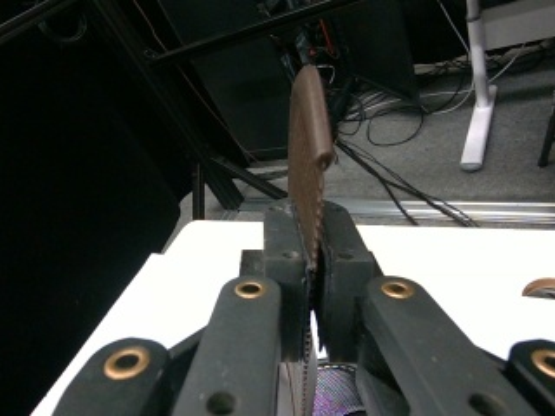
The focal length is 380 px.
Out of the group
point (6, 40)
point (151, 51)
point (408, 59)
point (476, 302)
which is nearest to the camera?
point (476, 302)

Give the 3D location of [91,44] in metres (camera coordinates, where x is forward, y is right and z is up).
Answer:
(1.290, -0.649, 0.571)

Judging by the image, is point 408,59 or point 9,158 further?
point 408,59

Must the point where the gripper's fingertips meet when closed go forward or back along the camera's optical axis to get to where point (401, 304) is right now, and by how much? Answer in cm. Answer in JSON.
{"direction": "back", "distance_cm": 4.5}

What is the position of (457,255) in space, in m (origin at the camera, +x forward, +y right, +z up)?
(0.418, 0.198, -0.053)

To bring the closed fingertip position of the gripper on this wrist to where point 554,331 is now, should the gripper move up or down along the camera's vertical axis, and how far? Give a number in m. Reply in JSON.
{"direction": "down", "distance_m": 0.094}

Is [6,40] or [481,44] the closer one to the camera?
[6,40]

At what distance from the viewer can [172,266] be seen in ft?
1.925

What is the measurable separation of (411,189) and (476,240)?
1.008 meters

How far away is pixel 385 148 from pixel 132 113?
1.055 metres

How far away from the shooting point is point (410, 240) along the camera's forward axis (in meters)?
0.460

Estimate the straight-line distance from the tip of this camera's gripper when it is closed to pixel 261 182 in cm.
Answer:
149.3

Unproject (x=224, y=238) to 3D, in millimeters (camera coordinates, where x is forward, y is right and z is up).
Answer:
(616, -87, -50)

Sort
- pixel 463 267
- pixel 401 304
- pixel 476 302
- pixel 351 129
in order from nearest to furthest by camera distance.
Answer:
1. pixel 401 304
2. pixel 476 302
3. pixel 463 267
4. pixel 351 129

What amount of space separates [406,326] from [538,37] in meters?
1.642

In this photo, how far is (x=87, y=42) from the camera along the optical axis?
4.187ft

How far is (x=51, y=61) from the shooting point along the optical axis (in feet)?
3.833

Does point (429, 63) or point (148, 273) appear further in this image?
point (429, 63)

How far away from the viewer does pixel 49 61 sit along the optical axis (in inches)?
45.70

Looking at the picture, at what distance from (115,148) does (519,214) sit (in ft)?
4.518

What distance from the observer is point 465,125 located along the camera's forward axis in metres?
1.525

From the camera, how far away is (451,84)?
69.92 inches

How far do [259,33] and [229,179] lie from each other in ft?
2.431

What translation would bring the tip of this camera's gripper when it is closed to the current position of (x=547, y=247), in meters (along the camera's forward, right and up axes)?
(0.272, 0.267, -0.033)

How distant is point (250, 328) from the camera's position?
0.062 meters

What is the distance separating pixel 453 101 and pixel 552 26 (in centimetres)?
44.7

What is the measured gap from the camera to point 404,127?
1683 mm
